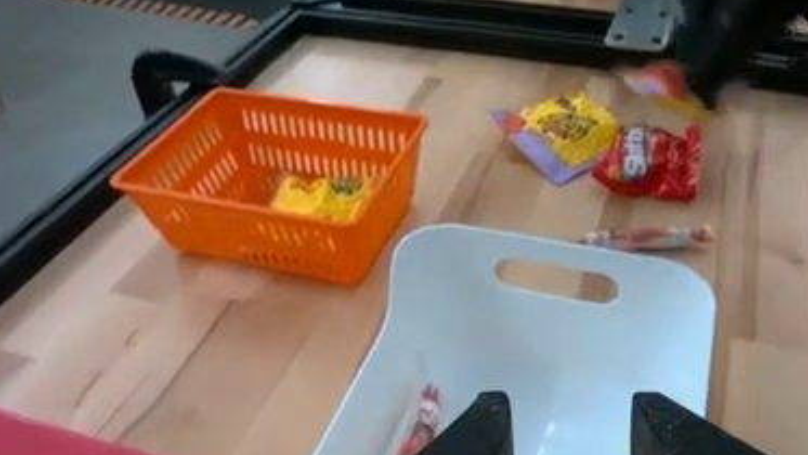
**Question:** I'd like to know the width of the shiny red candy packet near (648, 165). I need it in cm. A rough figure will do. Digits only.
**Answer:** 7

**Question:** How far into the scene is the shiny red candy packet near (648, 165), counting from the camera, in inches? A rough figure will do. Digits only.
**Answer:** 18

